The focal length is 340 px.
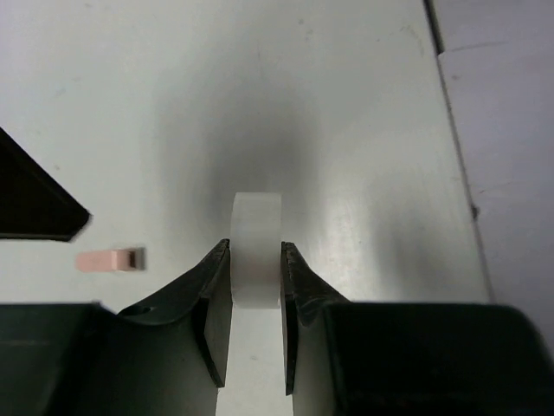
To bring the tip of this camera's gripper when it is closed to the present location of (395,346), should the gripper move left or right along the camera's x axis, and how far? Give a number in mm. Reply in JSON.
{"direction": "right", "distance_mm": 17}

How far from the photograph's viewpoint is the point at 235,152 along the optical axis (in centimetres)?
35.0

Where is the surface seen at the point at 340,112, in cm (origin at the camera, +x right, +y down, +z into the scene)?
(6.3, -8.9, 30.7)

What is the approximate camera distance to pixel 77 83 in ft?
1.53

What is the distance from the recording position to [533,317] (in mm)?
233

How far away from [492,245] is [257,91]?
250 mm

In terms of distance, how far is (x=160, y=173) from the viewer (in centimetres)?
38.8

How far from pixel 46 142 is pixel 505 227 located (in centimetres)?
55.8

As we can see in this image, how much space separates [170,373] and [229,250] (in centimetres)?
7.3

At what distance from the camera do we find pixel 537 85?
9.66 inches

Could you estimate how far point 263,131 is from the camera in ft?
1.11

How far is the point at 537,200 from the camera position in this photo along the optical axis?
9.39 inches

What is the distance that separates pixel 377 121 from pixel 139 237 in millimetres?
285

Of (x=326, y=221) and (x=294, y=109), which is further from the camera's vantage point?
(x=294, y=109)

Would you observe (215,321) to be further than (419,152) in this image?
No

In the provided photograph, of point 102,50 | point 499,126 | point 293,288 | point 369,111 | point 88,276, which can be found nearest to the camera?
point 293,288

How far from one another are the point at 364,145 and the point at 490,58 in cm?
11.2

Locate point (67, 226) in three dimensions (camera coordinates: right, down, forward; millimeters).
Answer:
(-87, 7, 144)

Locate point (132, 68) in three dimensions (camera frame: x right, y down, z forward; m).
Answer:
(-0.175, -0.179, 0.425)

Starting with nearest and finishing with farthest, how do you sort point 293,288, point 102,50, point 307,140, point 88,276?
point 293,288
point 307,140
point 88,276
point 102,50

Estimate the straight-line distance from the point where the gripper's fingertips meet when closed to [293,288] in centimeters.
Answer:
5.9

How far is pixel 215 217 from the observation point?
352 millimetres

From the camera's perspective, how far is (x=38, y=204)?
5.47 inches

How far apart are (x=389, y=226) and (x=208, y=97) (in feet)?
0.77

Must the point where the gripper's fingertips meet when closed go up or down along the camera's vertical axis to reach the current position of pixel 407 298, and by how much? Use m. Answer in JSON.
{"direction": "down", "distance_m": 0.053}

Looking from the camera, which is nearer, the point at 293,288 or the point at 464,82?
the point at 293,288

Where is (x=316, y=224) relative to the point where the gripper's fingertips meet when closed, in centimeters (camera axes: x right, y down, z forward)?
(4.7, -0.5, 15.7)
